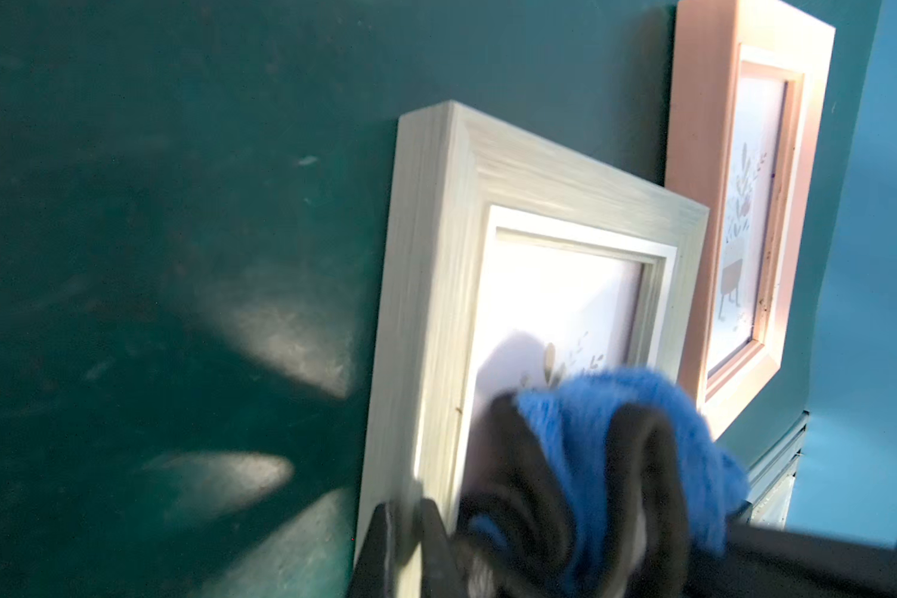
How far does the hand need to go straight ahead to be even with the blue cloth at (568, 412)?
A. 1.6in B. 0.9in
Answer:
B.
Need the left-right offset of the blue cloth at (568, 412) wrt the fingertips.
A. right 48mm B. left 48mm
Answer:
A.
